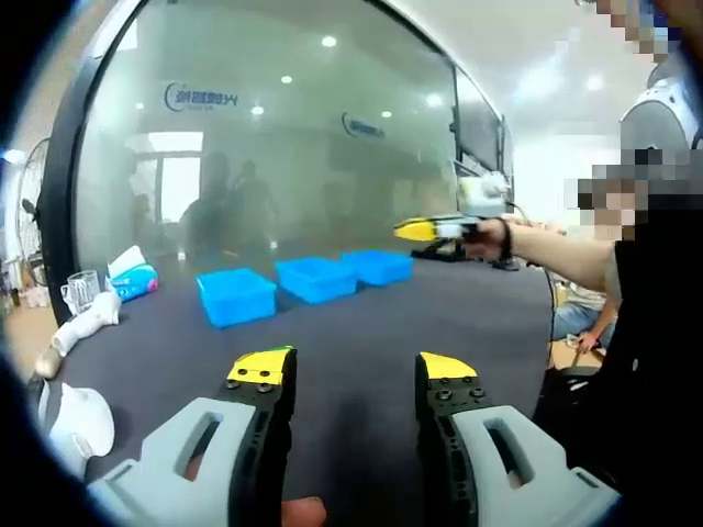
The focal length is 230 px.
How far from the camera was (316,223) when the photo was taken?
2.575 ft

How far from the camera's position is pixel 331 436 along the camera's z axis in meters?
0.139

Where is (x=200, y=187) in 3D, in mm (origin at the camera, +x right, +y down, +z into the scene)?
(-430, -183, 507)

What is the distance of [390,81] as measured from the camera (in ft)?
3.003

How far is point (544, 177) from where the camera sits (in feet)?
6.371

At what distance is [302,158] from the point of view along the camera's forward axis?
70.8cm

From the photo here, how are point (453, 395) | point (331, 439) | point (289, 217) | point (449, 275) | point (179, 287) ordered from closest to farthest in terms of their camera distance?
1. point (453, 395)
2. point (331, 439)
3. point (179, 287)
4. point (449, 275)
5. point (289, 217)

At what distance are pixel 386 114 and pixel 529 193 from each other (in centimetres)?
215.0

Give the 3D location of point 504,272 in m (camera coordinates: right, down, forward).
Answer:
(0.456, 0.057, 0.627)

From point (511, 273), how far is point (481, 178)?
1.431 feet

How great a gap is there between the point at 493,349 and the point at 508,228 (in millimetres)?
193

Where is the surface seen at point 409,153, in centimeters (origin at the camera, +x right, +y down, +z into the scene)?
(24.9, -50.6, 106.7)

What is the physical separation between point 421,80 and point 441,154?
49.1 cm

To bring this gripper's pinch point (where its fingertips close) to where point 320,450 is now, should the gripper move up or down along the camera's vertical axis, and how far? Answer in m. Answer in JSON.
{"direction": "down", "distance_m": 0.093}

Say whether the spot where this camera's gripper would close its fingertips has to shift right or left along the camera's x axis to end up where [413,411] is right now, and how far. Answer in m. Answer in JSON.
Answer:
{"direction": "right", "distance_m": 0.050}

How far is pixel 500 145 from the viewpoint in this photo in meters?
1.059

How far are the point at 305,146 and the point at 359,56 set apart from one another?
56.4 centimetres

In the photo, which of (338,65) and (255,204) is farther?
(338,65)

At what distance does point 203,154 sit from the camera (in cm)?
49.2

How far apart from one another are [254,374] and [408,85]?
54.28 inches

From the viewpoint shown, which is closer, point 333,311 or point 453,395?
point 453,395

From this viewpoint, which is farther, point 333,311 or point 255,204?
point 255,204

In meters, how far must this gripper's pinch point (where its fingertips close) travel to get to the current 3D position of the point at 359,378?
0.120

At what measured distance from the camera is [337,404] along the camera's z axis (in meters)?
0.178

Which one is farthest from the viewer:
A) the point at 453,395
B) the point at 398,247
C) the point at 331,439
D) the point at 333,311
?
the point at 398,247

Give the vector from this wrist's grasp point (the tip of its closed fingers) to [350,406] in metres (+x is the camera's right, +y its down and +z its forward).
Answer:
(-0.005, 0.085, 0.051)

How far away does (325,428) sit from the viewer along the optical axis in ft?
0.484
